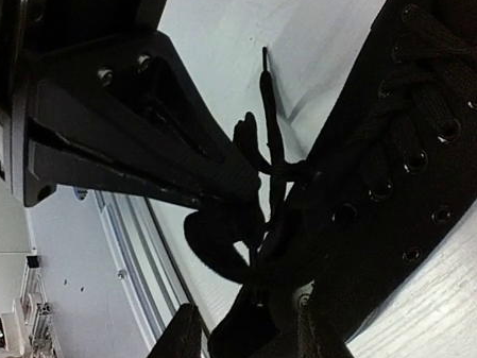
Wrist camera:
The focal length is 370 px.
gap between jaw tips and the black shoe located at (460, 69) (inches)?
4.1 in.
